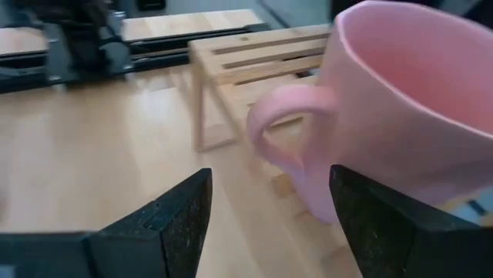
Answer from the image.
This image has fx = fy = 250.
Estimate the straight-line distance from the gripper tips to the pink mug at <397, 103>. 6 cm
